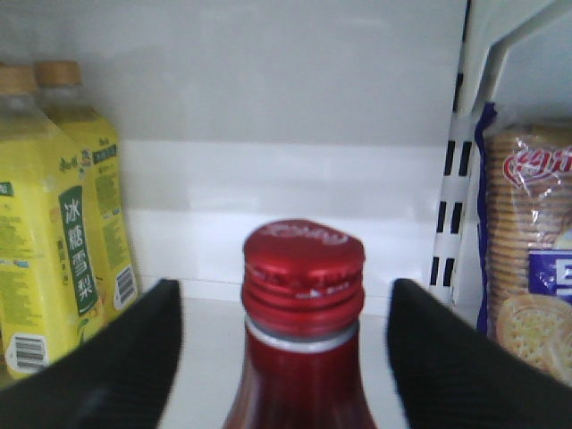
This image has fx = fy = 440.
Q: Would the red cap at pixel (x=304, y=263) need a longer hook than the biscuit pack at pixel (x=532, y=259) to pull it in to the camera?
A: no
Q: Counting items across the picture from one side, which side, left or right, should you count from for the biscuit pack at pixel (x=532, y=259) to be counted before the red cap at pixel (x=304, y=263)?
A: right
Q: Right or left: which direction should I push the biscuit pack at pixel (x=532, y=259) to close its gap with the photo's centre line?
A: left
